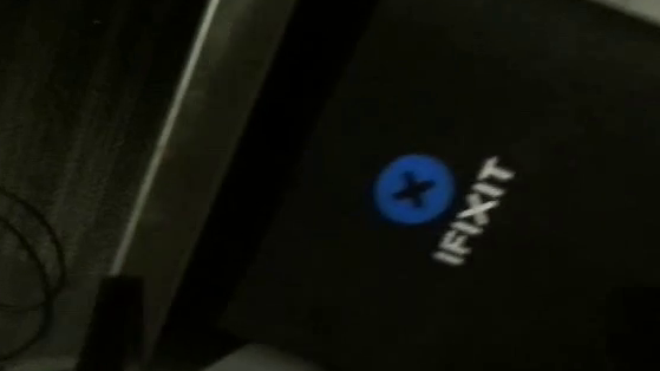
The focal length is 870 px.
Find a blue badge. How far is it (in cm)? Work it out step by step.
Location: (416, 184)
Endpoints: (373, 189), (453, 189)
Span in the image = 453 − 373 = 80 px
Physical span ≈ 2.3 cm
Distance = focal length × physical span / span in the image = 870 × 2.3 / 80 = 25.0 cm
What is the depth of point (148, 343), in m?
0.243
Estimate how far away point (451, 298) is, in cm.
26.1
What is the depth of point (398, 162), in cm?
24.5
